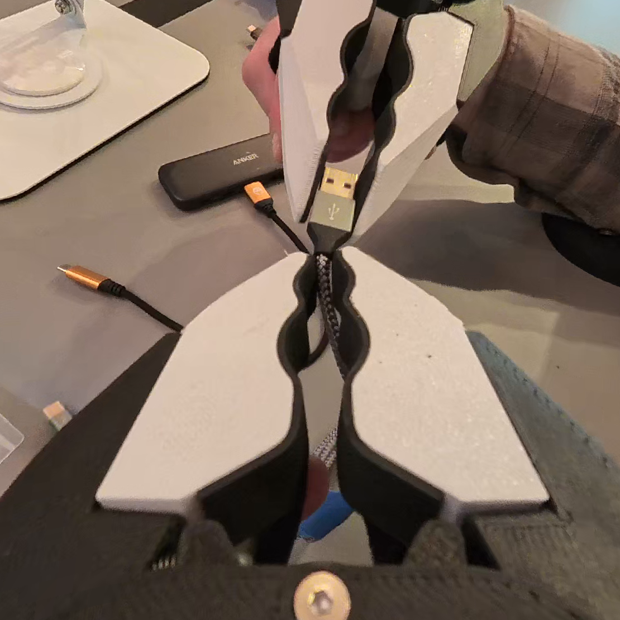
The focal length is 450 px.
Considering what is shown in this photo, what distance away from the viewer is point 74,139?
0.32 meters

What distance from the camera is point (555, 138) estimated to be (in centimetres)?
27.9

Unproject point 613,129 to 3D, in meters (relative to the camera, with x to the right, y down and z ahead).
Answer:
(0.189, -0.113, 0.267)

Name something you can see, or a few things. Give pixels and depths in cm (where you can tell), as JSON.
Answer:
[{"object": "loose orange plug", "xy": [85, 276], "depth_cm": 26.3}, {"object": "grey braided USB cable", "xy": [331, 312]}, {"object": "orange-ended cable", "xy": [256, 193]}, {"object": "flat black hub", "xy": [221, 170], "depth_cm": 31.7}]

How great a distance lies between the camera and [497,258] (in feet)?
1.07

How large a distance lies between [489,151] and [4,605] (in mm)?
322

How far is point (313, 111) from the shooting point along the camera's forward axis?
142 millimetres

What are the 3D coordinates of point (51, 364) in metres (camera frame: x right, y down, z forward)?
(-0.136, 0.028, 0.246)

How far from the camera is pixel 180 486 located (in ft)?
0.22

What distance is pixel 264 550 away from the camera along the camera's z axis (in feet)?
0.70

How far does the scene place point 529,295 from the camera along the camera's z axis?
1.024 feet

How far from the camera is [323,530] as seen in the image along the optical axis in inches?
8.23
